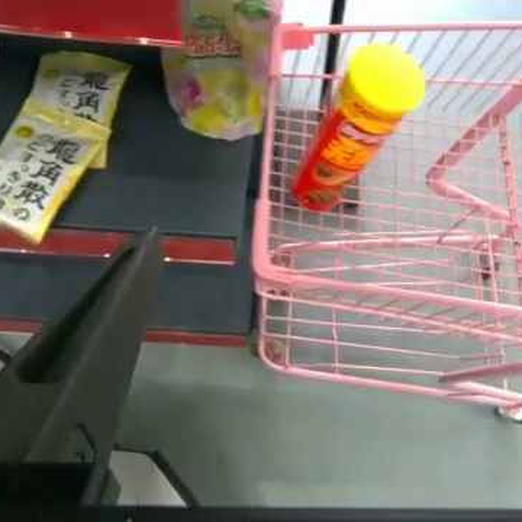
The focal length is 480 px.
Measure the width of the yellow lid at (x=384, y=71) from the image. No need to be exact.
69 millimeters
